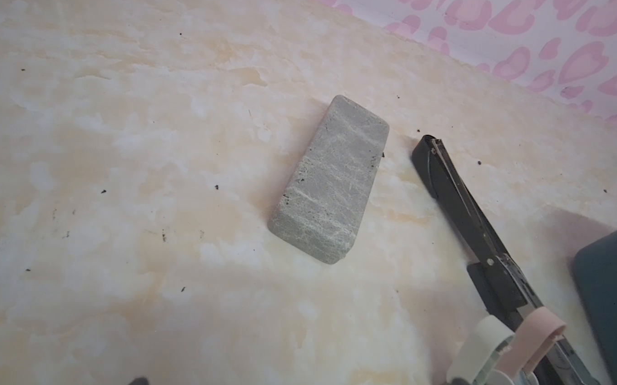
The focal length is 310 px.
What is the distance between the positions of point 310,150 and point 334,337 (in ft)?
0.465

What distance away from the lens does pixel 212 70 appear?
13.05 inches

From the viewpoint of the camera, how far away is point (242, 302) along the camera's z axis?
8.27 inches

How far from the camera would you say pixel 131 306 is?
0.185m

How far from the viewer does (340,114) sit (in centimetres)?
30.6

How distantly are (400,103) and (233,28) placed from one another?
0.229 meters

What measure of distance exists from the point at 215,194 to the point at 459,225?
0.790 feet

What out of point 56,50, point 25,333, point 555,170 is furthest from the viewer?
point 555,170

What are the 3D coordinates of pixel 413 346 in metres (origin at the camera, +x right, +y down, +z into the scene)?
(0.083, 0.115, 0.237)

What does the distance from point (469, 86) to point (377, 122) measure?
0.954ft

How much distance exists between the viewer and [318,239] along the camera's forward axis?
0.229m

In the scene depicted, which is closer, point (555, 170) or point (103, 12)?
point (103, 12)

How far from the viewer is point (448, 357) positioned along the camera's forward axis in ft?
0.795

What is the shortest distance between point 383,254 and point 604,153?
0.543 meters

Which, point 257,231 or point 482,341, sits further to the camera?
point 257,231

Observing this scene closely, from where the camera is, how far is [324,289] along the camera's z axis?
0.778ft

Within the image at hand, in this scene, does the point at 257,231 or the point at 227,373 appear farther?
the point at 257,231

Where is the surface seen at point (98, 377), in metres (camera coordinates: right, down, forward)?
(-0.119, 0.098, 0.160)

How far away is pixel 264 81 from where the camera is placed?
0.351 m

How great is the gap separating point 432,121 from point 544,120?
27.1 cm

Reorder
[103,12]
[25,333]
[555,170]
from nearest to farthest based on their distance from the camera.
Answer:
[25,333] → [103,12] → [555,170]

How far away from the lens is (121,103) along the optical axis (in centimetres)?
26.8

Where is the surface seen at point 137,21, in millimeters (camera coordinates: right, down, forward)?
(-183, -170, 334)
